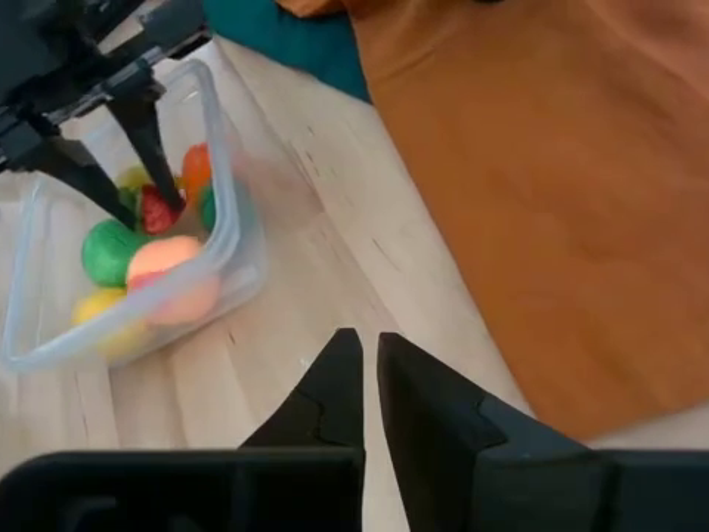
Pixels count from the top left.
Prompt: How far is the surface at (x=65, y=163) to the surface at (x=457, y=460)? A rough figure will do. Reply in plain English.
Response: I get 28 cm.

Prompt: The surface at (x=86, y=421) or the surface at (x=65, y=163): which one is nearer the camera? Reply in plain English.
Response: The surface at (x=65, y=163) is the nearer one.

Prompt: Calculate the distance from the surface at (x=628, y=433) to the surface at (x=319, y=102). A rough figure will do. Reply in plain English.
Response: approx 27 cm

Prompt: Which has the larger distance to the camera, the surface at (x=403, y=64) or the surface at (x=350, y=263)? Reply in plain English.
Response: The surface at (x=403, y=64), by depth.

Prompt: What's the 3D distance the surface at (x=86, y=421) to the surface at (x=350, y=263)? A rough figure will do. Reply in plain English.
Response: I get 21 cm.

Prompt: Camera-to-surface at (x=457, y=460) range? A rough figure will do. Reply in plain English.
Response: It's 6 cm away.

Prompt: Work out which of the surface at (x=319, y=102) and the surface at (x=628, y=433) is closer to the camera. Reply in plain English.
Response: The surface at (x=628, y=433) is nearer the lens.

